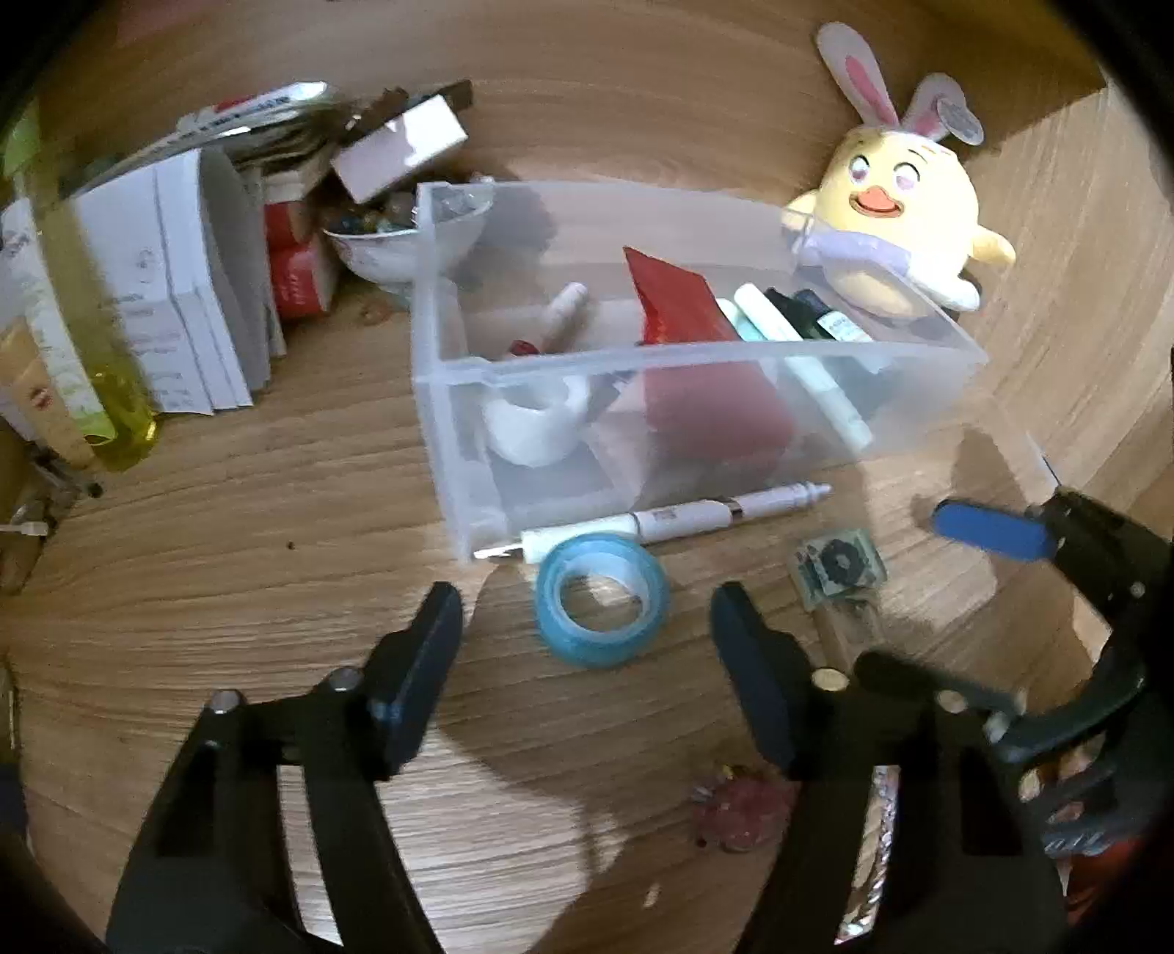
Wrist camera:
[request] Verify: width of the blue tape roll at <617, 558> > 0.8 in?
[reply] yes
[request] How far does the white pen at <723, 511> lie from the point of view of this shot? Answer in a sentence.
[reply] The white pen at <723, 511> is at a depth of 6 in.
